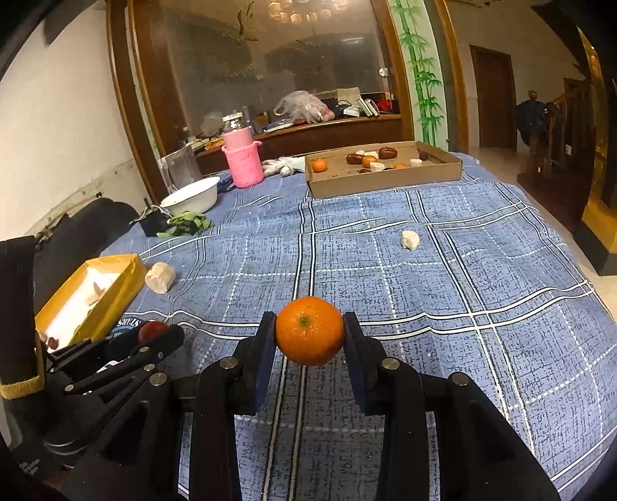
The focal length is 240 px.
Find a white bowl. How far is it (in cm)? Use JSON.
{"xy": [196, 197], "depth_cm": 43.1}
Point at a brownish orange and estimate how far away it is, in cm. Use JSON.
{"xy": [309, 326], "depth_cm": 10.2}
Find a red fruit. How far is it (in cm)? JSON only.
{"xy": [153, 329], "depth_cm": 15.1}
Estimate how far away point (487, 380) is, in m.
0.108
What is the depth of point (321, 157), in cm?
53.9
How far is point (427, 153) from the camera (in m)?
0.474
